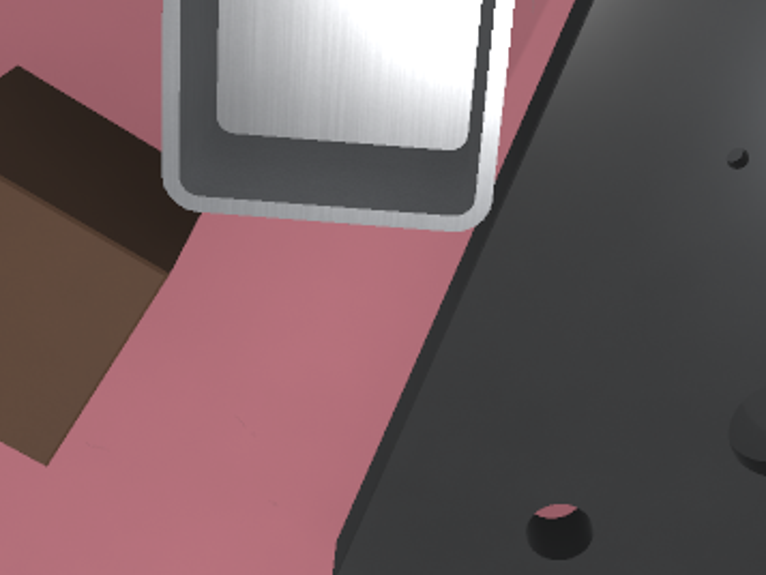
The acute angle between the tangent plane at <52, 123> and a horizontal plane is 90°.
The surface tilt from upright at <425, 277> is 90°.
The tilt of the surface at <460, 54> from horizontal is 0°.
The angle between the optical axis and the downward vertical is 25°.
